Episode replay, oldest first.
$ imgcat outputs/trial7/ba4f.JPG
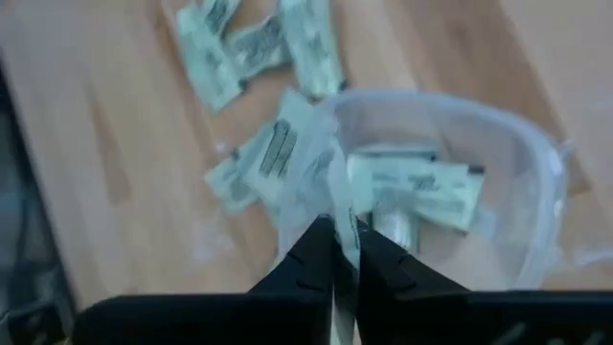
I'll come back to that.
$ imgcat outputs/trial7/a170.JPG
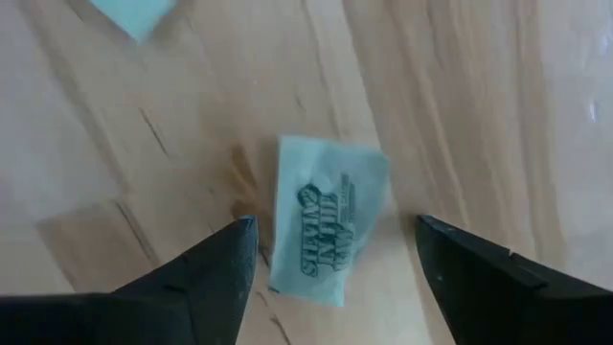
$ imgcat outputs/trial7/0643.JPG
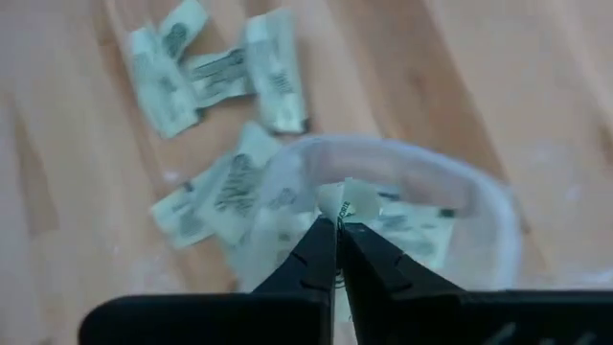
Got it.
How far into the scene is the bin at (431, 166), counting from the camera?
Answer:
About 0.147 m.
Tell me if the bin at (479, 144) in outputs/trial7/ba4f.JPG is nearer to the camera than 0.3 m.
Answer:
Yes
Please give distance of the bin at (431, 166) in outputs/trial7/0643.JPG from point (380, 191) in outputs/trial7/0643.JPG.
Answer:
The distance is about 0.026 m.
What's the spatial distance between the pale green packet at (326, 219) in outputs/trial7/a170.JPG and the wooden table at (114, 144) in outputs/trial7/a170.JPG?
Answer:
About 0.074 m, straight-line.
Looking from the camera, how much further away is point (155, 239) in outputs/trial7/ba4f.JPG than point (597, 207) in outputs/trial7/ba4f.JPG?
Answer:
That's about 0.115 m.
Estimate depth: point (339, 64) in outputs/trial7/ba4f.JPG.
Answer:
The depth is 0.165 m.
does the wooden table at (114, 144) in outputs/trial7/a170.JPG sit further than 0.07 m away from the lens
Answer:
Yes
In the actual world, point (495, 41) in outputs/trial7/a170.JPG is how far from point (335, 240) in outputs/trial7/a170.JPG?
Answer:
Estimated: 0.077 m.
